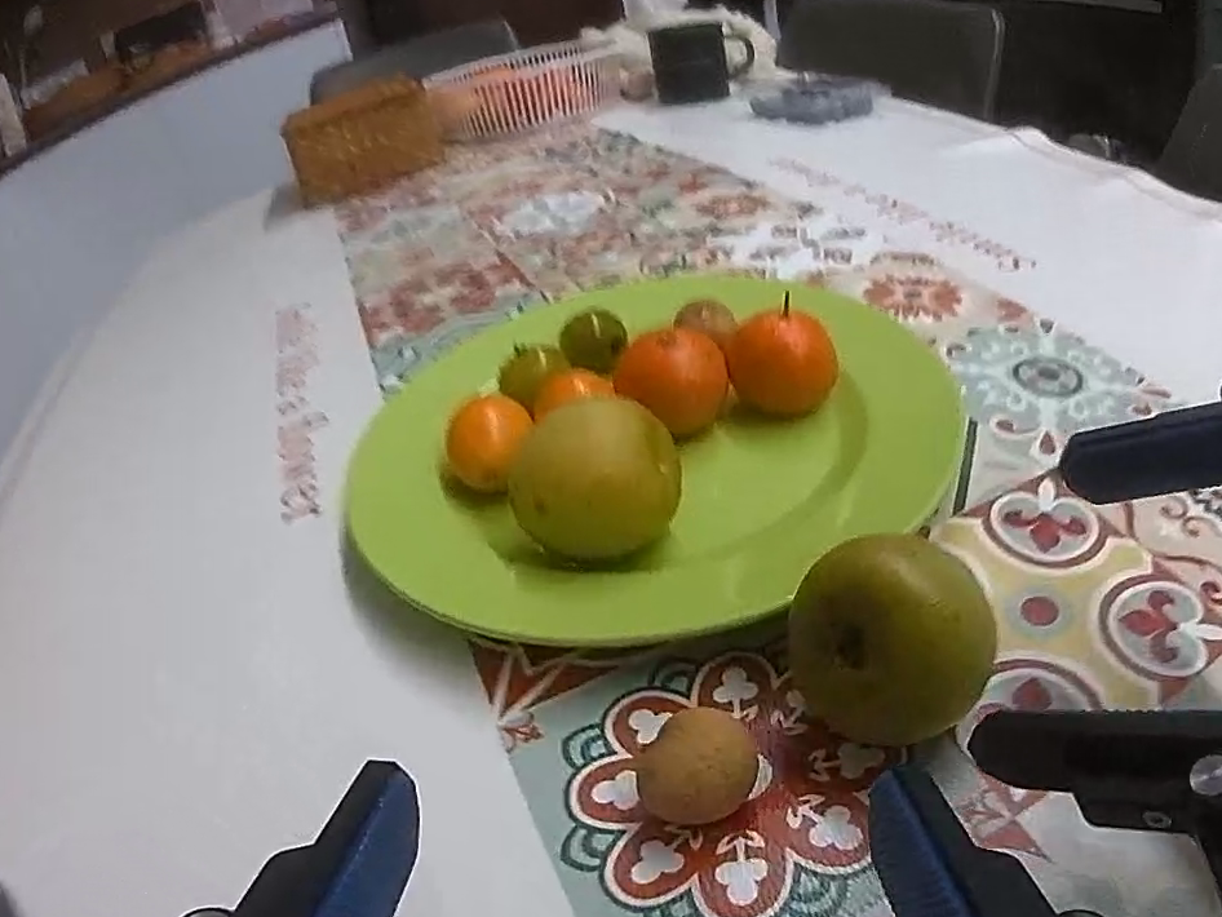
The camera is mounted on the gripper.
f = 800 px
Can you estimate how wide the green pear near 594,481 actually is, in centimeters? About 5.0 cm, judging by the image.
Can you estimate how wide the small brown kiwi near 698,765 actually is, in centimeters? About 2.7 cm, judging by the image.
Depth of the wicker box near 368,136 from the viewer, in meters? The wicker box near 368,136 sits about 0.693 m away.
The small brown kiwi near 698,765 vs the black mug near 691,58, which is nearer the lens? Closer: the small brown kiwi
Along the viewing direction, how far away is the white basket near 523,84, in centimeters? 74.3 cm or so.
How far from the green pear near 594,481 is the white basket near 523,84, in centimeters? Close to 74.0 cm.
